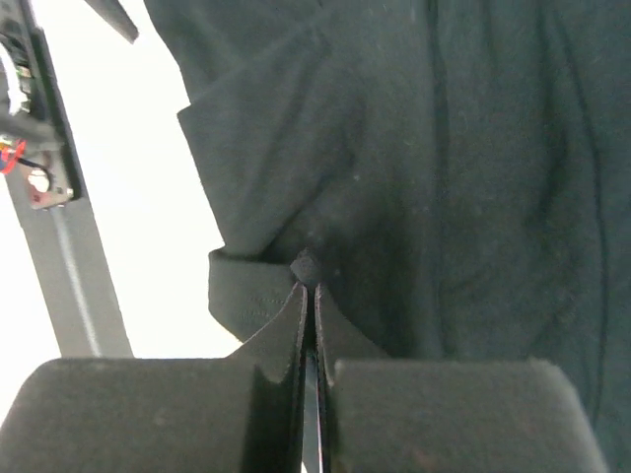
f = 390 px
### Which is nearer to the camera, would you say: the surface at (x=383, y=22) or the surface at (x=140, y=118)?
the surface at (x=383, y=22)

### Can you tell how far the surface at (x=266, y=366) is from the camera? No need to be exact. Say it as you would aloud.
seven centimetres

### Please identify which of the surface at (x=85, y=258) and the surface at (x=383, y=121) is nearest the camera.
the surface at (x=383, y=121)

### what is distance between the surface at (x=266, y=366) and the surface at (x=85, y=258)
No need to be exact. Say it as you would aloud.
thirty-one centimetres

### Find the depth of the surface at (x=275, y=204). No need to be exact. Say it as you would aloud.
eighteen centimetres

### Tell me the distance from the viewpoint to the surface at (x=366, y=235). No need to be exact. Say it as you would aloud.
eighteen centimetres

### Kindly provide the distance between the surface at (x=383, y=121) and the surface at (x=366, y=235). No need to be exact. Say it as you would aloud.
five centimetres

